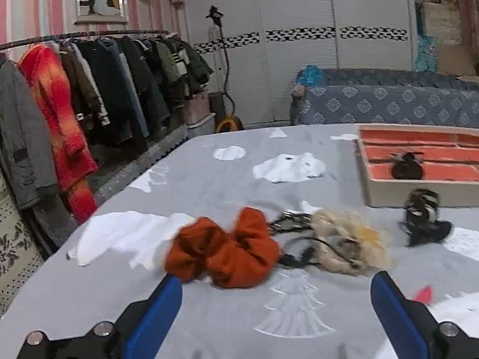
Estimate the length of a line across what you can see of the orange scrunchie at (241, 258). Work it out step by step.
Actual span: about 8.9 cm
Edges: (171, 247), (278, 247)
Span in pixels = 278 - 171 = 107 px
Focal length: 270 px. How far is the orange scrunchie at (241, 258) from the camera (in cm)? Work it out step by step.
Depth = focal length * actual span / span in pixels = 270 * 8.9 / 107 = 22.5 cm
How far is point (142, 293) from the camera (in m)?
0.21
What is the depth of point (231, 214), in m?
0.31
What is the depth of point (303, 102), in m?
1.48
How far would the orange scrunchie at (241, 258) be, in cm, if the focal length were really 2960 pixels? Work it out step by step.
Depth = focal length * actual span / span in pixels = 2960 * 8.9 / 107 = 246.2 cm
